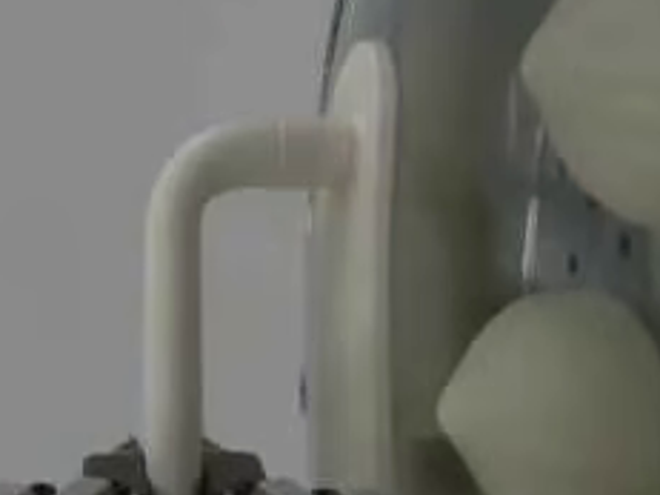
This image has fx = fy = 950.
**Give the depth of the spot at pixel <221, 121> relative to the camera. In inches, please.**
The spot at pixel <221, 121> sits about 21.5 inches away.

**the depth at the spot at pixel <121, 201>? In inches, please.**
About 20.7 inches.

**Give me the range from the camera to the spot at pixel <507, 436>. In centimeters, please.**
It's about 27.6 centimeters away.

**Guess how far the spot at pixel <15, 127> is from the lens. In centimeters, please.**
The camera is 51.9 centimeters from the spot at pixel <15, 127>.

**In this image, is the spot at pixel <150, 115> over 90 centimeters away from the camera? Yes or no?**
No

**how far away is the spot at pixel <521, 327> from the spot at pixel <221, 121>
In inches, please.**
roughly 11.8 inches

